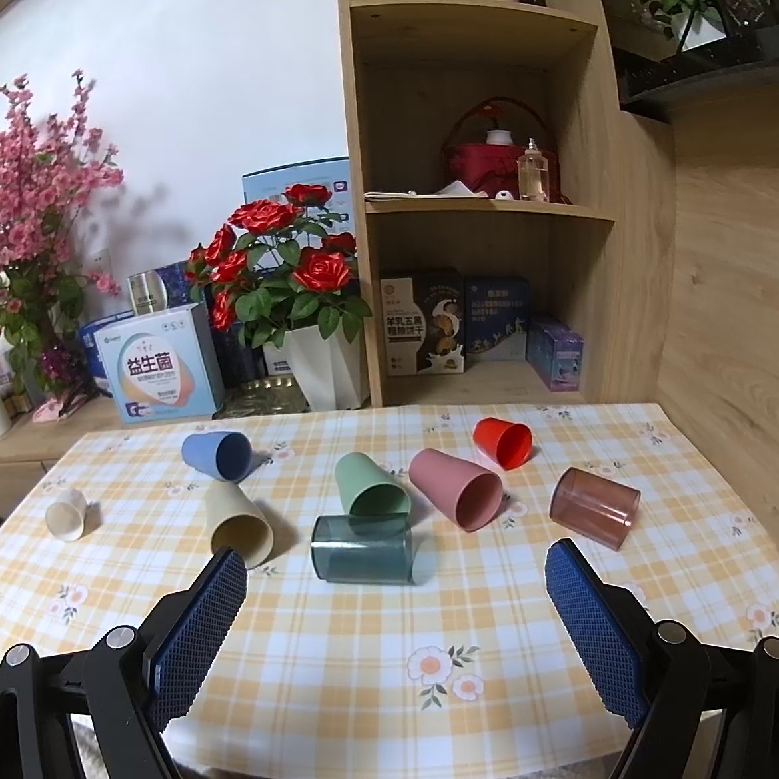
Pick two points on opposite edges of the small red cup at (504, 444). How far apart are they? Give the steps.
Real size ≈ 8.6 cm
Opposite edges: (472, 437), (531, 451)
Apparent size = √((531 - 472)² + (451 - 437)²) = 61 px
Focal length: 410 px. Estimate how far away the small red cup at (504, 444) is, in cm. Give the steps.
Distance = focal length × real size / apparent size = 410 × 8.6 / 61 = 57.8 cm
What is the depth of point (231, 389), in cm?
92.5
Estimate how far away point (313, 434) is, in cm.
66.6
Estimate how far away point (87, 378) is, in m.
0.98
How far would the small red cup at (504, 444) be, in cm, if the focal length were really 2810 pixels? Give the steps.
Distance = focal length × real size / apparent size = 2810 × 8.6 / 61 = 396.2 cm
